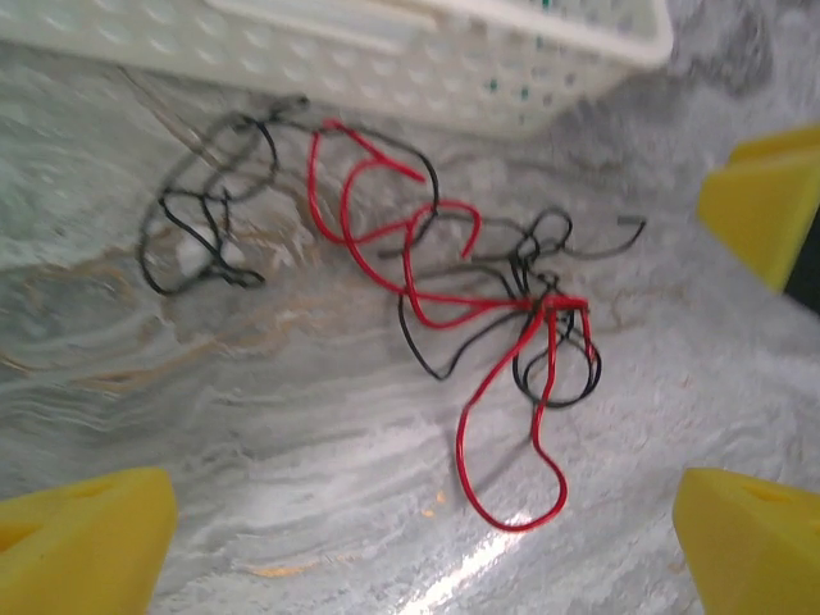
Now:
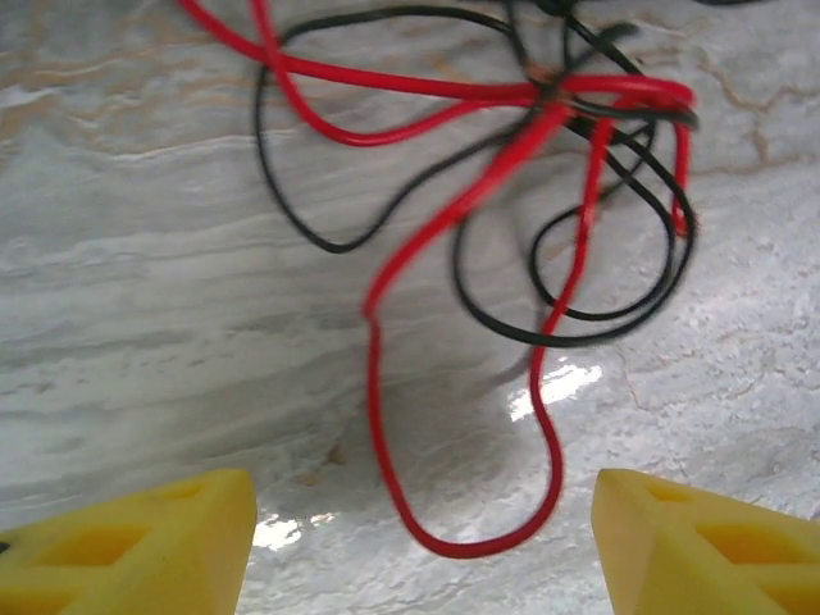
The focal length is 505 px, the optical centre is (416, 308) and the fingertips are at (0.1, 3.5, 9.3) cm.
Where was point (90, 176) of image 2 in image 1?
[318, 351]
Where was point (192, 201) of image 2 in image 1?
[364, 360]
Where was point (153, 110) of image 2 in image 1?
[346, 318]
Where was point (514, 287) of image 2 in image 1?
[517, 396]
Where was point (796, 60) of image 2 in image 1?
[623, 277]
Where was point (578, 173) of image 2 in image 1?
[541, 336]
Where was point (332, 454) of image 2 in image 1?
[438, 496]
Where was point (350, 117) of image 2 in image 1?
[433, 315]
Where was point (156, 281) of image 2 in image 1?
[349, 402]
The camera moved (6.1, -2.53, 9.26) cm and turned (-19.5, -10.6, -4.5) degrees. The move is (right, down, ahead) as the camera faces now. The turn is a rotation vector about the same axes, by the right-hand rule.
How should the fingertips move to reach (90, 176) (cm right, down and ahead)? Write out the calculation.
Match in image 1: (318, 351)
Lens distortion: small
With the camera's turn undone = (318, 351) rotated by (19.5, 10.6, 4.5) degrees = (416, 172)
Parallax in x = 416 - 90 = 326 px
Pixels from centre = 416 - 416 = 0 px
Depth = (focal length · move right - pixels from centre · move ahead) / parallax = (505 · 6.1 - 0 · 9.26) / 326 = (3080.5 - 0) / 326 = 3080.5 / 326 = 9.4 cm
Right of the camera = (x - centre x) · depth / focal length = (90 - 416) · 9.4 / 505 = -6.1 cm
Down from the camera = (y - centre y) · depth / focal length = (176 - 308) · 9.4 / 505 = -2.5 cm
Offset = (right, down, depth) - fingertips = (-6.1, -2.5, 9.4) - (0.1, 3.5, 9.3) = (-6.2, -6.0, 0.1) cm
Would closing now pinch that exact spot? no
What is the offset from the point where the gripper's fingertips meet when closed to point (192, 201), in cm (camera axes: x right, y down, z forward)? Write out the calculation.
Match in image 1: (364, 360)
Lens distortion: small
With the camera's turn undone = (364, 360) rotated by (19.5, 10.6, 4.5) degrees = (461, 185)
Parallax in x = 461 - 192 = 269 px
Pixels from centre = 461 - 416 = 45 px
Depth = (focal length · move right - pixels from centre · move ahead) / parallax = (505 · 6.1 - 45 · 9.26) / 269 = (3080.5 - 416.7) / 269 = 2663.8 / 269 = 9.9 cm
Right of the camera = (x - centre x) · depth / focal length = (192 - 416) · 9.9 / 505 = -4.4 cm
Down from the camera = (y - centre y) · depth / focal length = (201 - 308) · 9.9 / 505 = -2.1 cm
Offset = (right, down, depth) - fingertips = (-4.4, -2.1, 9.9) - (0.1, 3.5, 9.3) = (-4.5, -5.6, 0.6) cm
Would closing now pinch that exact spot? no
